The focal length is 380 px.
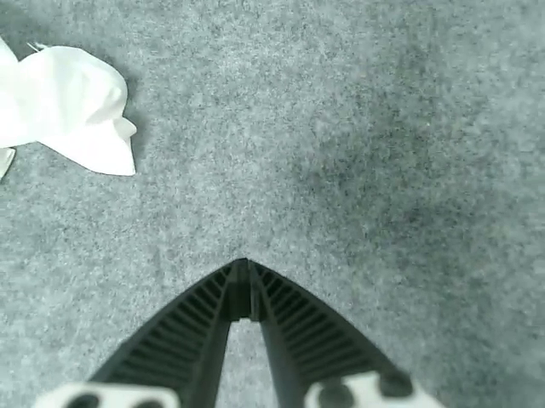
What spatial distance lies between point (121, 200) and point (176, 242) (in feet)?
0.127

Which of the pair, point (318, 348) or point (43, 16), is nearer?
point (318, 348)

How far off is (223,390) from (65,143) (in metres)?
0.147

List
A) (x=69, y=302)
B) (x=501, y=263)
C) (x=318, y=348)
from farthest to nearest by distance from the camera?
(x=69, y=302) > (x=501, y=263) > (x=318, y=348)

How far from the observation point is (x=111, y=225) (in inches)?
8.25

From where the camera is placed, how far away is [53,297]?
0.696ft

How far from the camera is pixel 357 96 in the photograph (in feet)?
0.649

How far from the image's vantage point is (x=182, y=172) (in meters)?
0.205

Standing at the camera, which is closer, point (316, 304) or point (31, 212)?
point (316, 304)

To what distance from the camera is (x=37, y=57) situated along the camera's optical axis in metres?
0.179

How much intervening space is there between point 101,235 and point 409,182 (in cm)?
16.5

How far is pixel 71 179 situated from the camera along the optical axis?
0.699 ft

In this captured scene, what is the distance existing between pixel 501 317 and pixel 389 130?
0.350 ft

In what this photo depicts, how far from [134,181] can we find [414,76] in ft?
0.512

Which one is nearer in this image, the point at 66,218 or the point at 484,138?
the point at 484,138

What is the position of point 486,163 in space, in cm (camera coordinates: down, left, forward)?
(-2.0, -10.6, 19.0)

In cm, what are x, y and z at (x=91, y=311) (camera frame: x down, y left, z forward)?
(5.8, 9.7, 20.9)

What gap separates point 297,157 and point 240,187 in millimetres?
34

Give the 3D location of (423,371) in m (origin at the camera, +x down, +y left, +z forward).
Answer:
(0.082, -0.075, 0.190)

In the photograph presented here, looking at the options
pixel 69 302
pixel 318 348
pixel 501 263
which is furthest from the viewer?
pixel 69 302

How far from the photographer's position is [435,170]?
0.193 m

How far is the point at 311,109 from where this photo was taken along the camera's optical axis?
0.200 meters

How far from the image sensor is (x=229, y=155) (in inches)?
7.99
